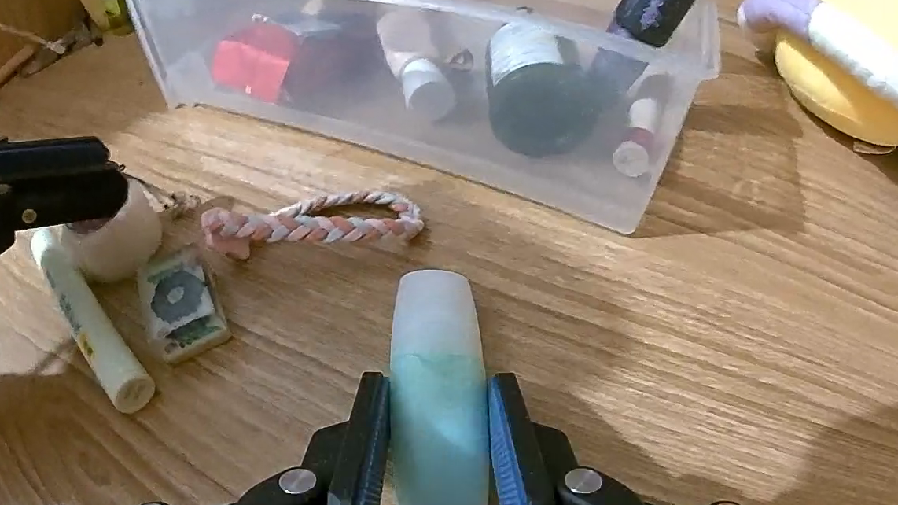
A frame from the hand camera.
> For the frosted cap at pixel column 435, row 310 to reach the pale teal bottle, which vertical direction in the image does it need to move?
down
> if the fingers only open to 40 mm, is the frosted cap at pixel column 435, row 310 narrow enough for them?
yes
